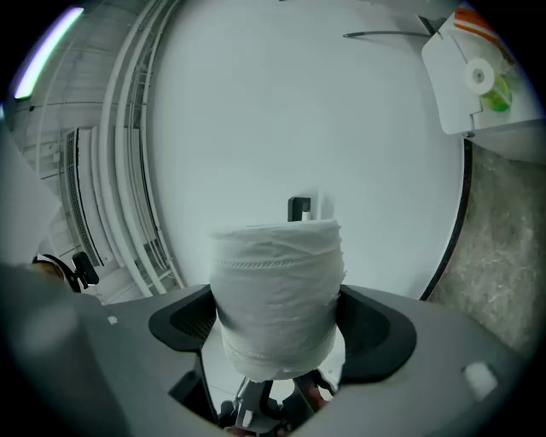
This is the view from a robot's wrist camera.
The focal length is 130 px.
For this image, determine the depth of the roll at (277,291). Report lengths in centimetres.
Maybe 6.8 cm.

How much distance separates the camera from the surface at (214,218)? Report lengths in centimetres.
About 79.2 cm.

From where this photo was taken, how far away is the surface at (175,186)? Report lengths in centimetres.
About 83.2 cm.

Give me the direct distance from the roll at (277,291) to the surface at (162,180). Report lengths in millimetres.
Around 1290 mm.

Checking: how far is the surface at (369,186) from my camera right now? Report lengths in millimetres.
496 mm from the camera.

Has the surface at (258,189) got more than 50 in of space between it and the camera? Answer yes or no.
no

